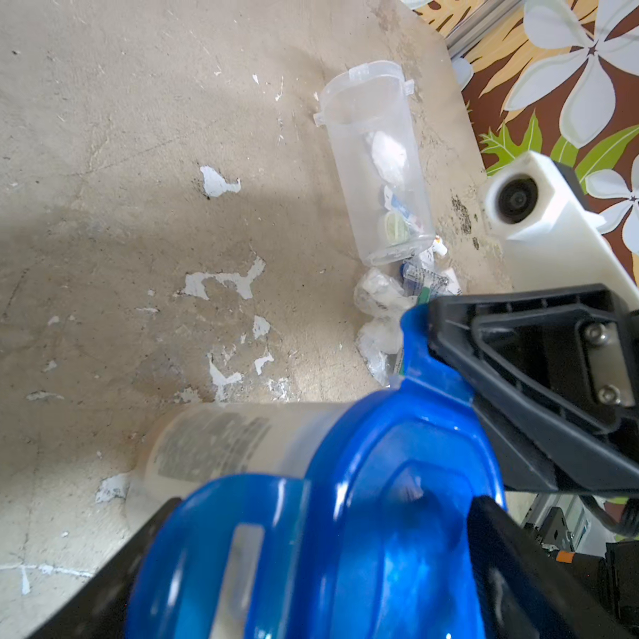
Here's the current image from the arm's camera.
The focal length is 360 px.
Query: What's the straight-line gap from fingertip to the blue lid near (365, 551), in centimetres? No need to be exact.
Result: 2cm
